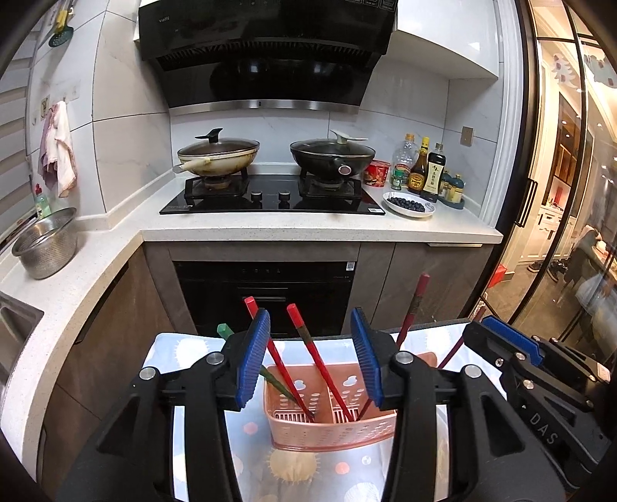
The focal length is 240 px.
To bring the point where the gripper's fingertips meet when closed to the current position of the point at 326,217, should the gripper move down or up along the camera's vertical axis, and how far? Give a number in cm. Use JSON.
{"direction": "up", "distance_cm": 13.5}

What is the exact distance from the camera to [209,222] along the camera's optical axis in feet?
2.09

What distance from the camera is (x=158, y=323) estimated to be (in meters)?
0.70

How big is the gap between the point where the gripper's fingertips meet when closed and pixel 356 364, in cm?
12.9

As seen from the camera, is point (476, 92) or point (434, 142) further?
point (434, 142)

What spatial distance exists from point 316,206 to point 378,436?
2.160 ft

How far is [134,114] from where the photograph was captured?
1.953 ft

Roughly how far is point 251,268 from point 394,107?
1024mm

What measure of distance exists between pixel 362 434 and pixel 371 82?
1271mm

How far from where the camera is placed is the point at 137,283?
580 millimetres

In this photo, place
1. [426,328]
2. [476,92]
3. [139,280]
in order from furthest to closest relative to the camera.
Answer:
[476,92] → [139,280] → [426,328]

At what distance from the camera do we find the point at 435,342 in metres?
0.39

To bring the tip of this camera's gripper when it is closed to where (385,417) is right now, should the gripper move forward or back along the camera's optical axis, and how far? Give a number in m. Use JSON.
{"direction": "forward", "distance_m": 0.035}

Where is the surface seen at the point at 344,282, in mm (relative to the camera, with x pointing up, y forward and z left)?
(-108, 784, -120)

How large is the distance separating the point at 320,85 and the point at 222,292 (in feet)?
2.98

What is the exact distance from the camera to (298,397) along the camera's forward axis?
225mm

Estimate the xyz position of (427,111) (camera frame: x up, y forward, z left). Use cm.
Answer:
(74.8, 99.8, -63.9)

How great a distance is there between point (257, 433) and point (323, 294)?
57.6cm

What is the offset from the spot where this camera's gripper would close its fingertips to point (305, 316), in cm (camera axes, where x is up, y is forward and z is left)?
(-21.0, 72.6, 1.1)

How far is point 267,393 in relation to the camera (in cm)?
18.5

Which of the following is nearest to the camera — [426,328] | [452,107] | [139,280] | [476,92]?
[426,328]

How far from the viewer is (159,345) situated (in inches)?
13.25

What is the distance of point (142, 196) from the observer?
0.75 meters

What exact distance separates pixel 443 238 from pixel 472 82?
2.792 ft

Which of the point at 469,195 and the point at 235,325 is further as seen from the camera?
the point at 469,195

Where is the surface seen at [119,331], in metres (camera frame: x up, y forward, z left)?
(-0.217, 0.458, 0.509)

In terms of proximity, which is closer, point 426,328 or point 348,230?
point 426,328
